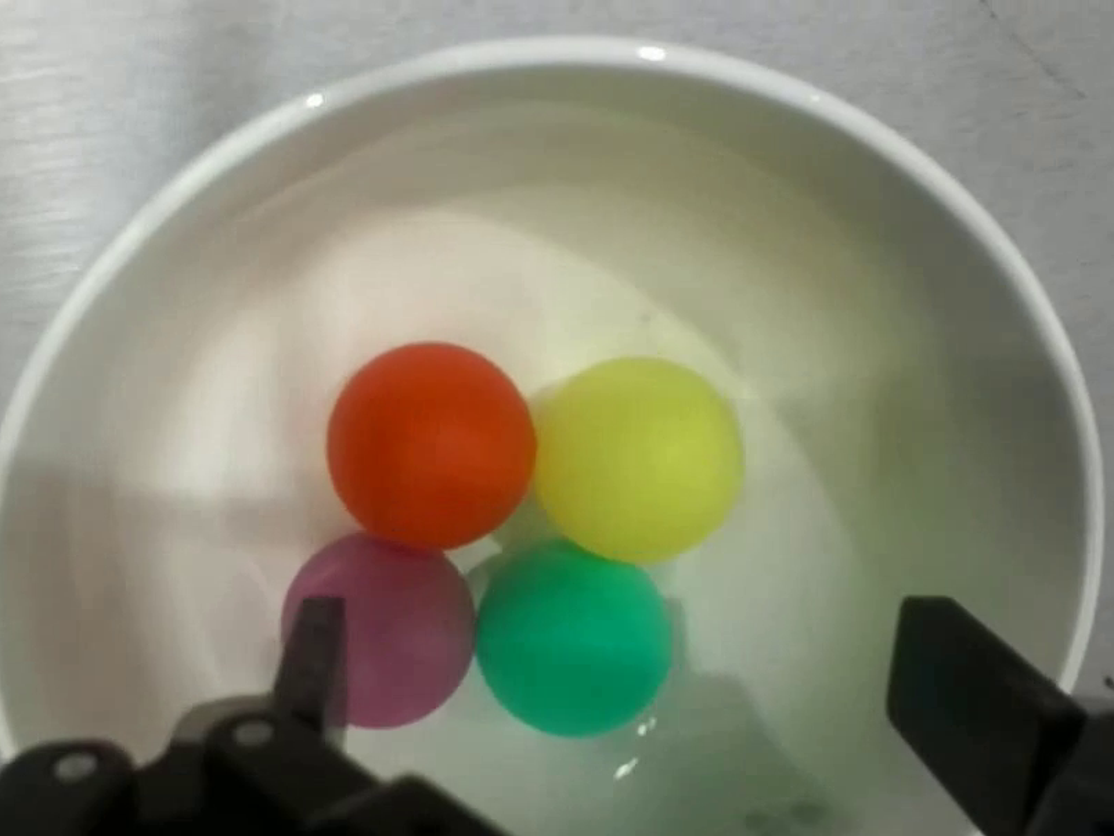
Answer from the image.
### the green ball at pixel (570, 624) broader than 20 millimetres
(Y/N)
Y

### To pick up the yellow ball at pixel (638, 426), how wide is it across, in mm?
38 millimetres

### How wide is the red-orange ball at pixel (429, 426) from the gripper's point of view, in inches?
1.5 inches

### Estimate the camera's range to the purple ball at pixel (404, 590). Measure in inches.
7.7 inches

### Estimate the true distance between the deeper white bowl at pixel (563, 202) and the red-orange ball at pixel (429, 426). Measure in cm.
4.8 centimetres

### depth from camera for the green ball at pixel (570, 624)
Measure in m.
0.196 metres

